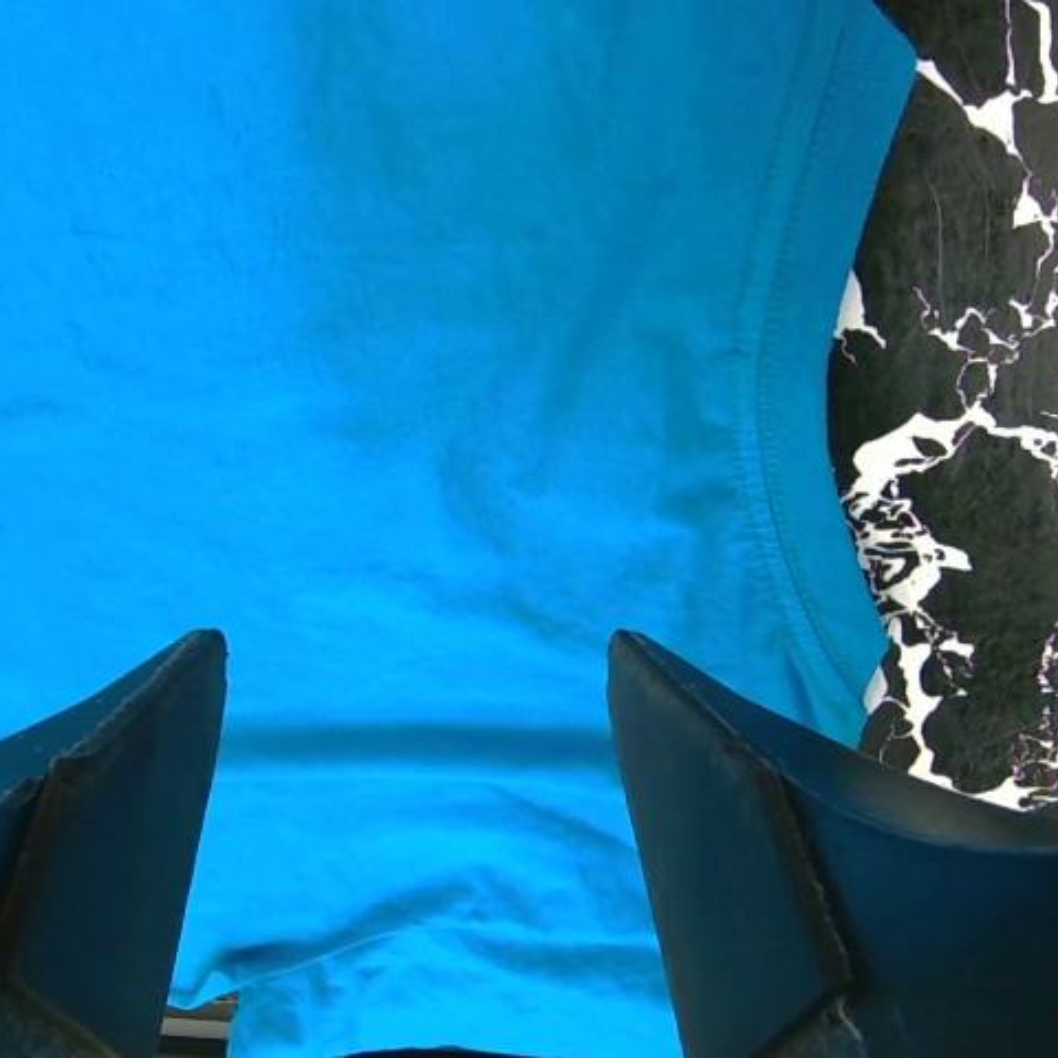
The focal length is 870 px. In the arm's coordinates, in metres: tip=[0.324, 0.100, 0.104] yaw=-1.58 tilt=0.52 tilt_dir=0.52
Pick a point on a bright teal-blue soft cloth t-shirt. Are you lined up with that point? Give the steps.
Bright teal-blue soft cloth t-shirt: pixel (378, 340)
Spot straight below the gripper: (513, 473)
Gap right in the picture ≈ -0.036 m
Gap up in the picture ≈ 0.034 m
Picture right, in the arm's axes = (cos(yaw), sin(yaw)) = (cos(-1.58), sin(-1.58)) = (-0.009, -1.000)
Picture up, in the arm's axes = (-sin(yaw), cos(yaw)) = (1.000, -0.009)
Move = gap right × picture right + gap up × picture up = -0.036 × (-0.009, -1.000) + 0.034 × (1.000, -0.009) = (0.034, 0.036) m
New position = tip + move = (0.324, 0.100) + (0.034, 0.036) = (0.358, 0.136) m
Length of the move = √(0.034² + 0.036²) = 0.050 m
Lined up (within 0.02 m)? 0.050 ≥ 0.02, so no
